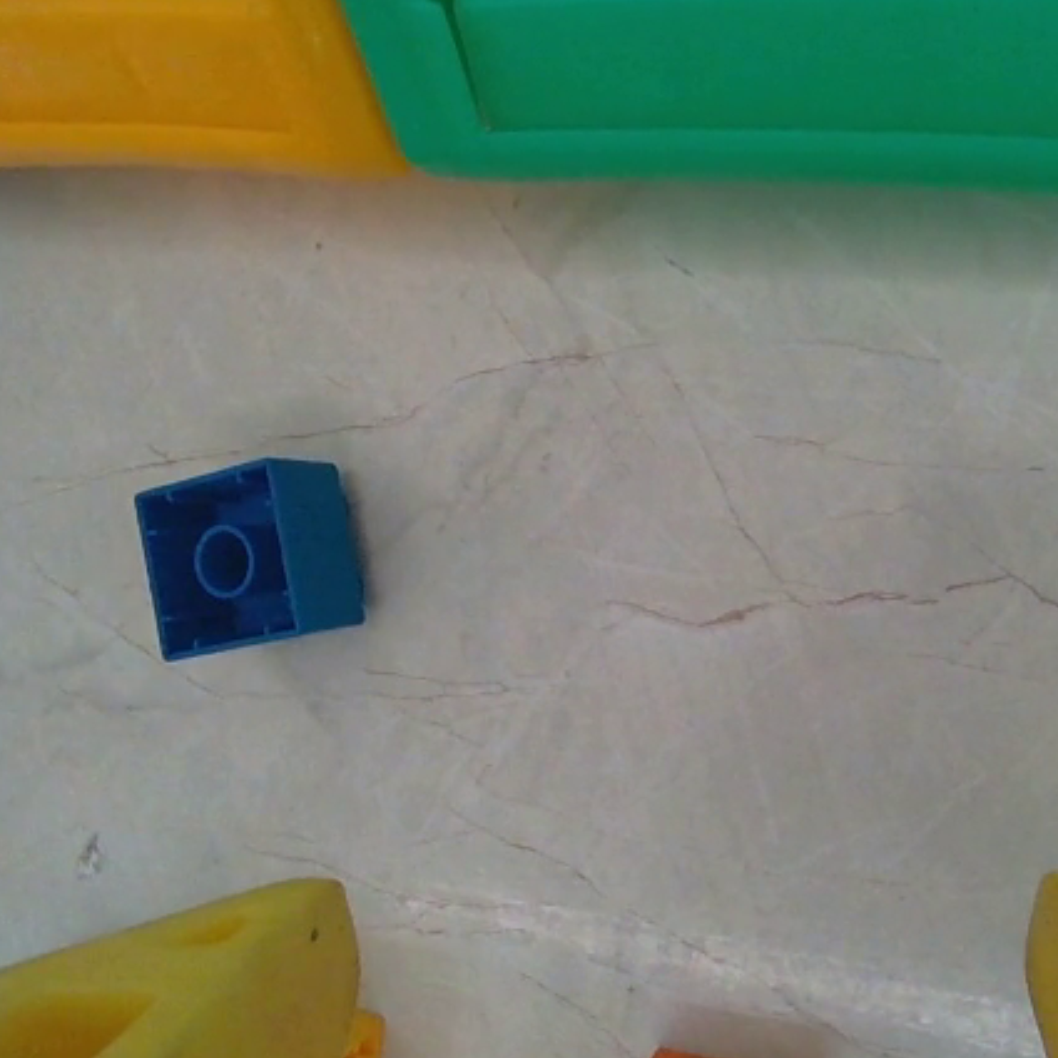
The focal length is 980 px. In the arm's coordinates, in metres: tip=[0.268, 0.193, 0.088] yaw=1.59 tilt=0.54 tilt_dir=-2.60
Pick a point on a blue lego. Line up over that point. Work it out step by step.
Blue lego: pixel (250, 553)
Spot straight below the gripper: (815, 764)
Gap right in the image ≈ -0.096 m
Gap up in the image ≈ 0.037 m
Image right, in the arm's axes = (cos(yaw), sin(yaw)) = (cos(1.59), sin(1.59)) = (-0.019, 1.000)
Image up, in the arm's axes = (-sin(yaw), cos(yaw)) = (-1.000, -0.019)
Move = gap right * image right + gap up * image up = -0.096 * (-0.019, 1.000) + 0.037 * (-1.000, -0.019) = (-0.035, -0.097) m
Target = tip + move = (0.268, 0.193) + (-0.035, -0.097) = (0.233, 0.096) m
Length of the move = sqrt((-0.035)^2 + (-0.097)^2) = 0.103 m
Lined up to begin with (within 0.02 m)? 0.103 >= 0.02, so no
